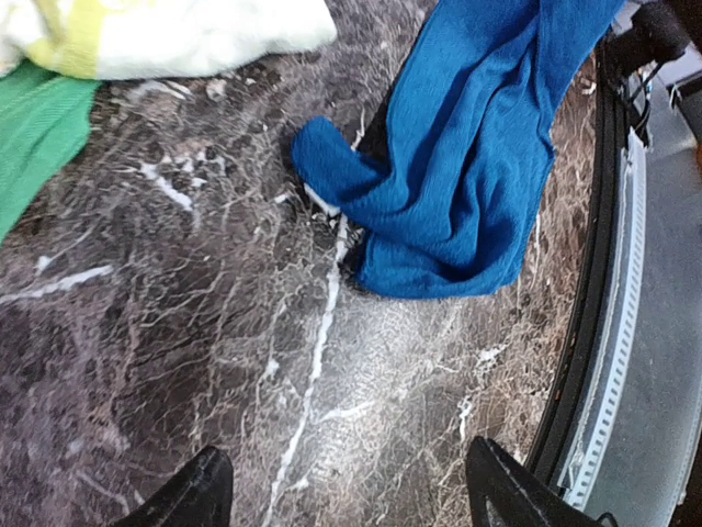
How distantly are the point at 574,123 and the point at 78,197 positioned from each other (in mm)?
452

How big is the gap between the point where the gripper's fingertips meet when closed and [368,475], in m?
0.134

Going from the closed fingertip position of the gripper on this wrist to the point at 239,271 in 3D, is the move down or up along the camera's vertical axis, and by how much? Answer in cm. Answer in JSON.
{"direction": "up", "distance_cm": 5.0}

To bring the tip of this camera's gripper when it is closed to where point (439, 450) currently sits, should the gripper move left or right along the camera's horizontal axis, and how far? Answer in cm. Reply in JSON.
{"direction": "right", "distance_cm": 6.2}

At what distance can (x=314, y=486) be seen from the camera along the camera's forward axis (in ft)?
0.627

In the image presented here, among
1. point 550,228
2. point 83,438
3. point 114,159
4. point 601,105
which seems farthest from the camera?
point 601,105

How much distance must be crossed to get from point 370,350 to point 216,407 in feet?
0.306

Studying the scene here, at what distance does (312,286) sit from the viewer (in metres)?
0.210

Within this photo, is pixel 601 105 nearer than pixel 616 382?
No

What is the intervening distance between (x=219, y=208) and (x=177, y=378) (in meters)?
0.094

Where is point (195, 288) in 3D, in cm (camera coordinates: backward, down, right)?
(-18.7, 1.2, -7.6)

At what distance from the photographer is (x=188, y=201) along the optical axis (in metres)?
0.192

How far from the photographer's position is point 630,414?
309 millimetres

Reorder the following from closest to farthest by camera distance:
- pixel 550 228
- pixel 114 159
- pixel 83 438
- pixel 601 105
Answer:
pixel 83 438
pixel 114 159
pixel 550 228
pixel 601 105

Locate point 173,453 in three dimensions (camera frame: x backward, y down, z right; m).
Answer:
(-0.168, 0.100, -0.089)

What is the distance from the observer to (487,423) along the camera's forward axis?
240 millimetres

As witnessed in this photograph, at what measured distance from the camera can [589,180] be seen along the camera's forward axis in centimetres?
33.2

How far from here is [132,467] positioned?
0.158m

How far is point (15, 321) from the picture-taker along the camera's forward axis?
14.6 centimetres

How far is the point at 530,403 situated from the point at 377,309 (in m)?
0.156

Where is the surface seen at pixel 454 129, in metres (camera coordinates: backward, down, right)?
(-0.243, -0.095, 0.079)

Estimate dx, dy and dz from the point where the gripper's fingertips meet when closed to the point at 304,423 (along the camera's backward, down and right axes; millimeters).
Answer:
(-103, 34, -23)

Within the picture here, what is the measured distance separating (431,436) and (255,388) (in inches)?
4.67

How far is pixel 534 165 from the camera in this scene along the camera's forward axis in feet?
0.917

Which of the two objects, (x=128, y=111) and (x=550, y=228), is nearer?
(x=128, y=111)

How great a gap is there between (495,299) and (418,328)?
7.0 cm

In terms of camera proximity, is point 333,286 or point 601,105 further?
point 601,105
